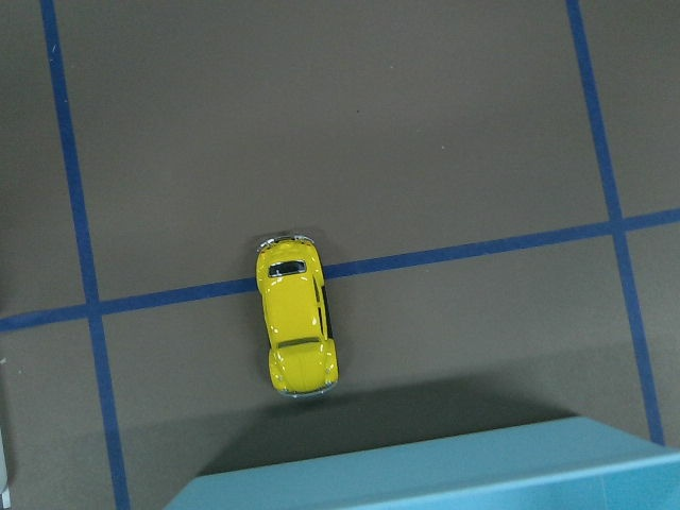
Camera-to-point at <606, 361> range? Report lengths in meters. About 0.367 metres from the camera.
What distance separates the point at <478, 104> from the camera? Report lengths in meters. The depth is 0.371 metres.
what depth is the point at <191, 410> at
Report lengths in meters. About 0.358 metres from the camera.
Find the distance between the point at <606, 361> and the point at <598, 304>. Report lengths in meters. Close to 0.043 metres.
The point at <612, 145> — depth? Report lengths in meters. The point at <612, 145> sits about 0.373 metres away.
